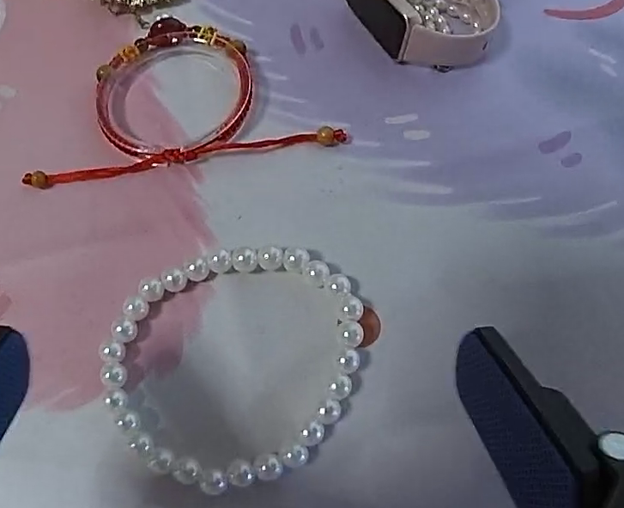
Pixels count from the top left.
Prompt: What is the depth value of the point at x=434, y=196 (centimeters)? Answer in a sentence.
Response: The distance between the lens and the point at x=434, y=196 is 17 cm.

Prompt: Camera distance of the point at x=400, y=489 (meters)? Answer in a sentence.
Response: Relative to the camera, the point at x=400, y=489 sits at a depth of 0.13 m.

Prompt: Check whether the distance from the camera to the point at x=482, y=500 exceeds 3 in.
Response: Yes.

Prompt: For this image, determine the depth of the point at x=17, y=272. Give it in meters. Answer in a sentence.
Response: Measured from the camera, the point at x=17, y=272 is 0.16 m away.

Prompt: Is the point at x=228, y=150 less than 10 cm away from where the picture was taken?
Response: No.

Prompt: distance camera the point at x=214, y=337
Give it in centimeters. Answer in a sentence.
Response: From where the picture was taken, the point at x=214, y=337 is about 15 cm away.

